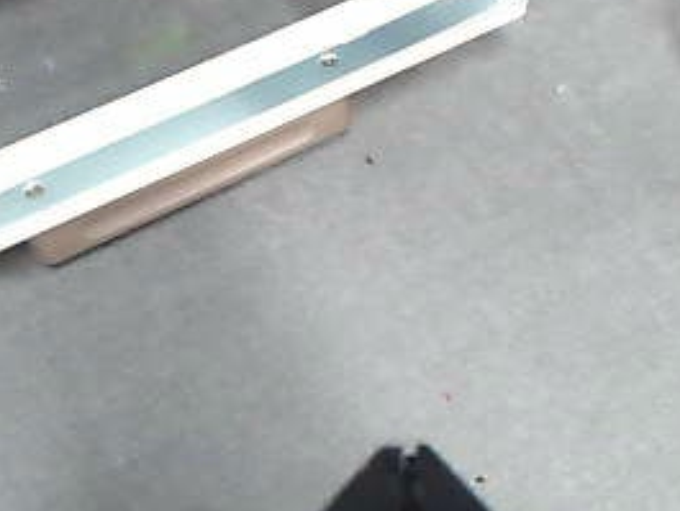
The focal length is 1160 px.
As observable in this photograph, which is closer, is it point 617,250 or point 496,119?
point 617,250

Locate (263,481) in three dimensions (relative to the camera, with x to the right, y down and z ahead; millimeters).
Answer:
(-27, 81, 420)

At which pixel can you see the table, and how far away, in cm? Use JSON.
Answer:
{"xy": [642, 301], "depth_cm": 44.7}

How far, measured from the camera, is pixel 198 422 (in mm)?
433

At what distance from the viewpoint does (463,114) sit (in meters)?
0.497

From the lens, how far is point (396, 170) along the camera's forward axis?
484 millimetres

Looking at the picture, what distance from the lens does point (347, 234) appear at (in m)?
0.469

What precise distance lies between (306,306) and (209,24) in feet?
0.500

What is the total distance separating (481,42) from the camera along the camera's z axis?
0.516 meters

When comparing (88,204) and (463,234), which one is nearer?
(88,204)

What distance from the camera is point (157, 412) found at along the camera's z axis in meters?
0.435

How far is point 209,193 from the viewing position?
48.3 cm

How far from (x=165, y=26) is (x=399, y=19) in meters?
0.120

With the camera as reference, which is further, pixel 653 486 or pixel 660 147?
pixel 660 147

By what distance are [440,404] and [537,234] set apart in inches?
3.28

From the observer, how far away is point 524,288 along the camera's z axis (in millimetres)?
452

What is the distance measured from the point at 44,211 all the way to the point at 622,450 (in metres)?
0.225

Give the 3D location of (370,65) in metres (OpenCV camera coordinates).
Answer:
(0.012, -0.074, 0.454)
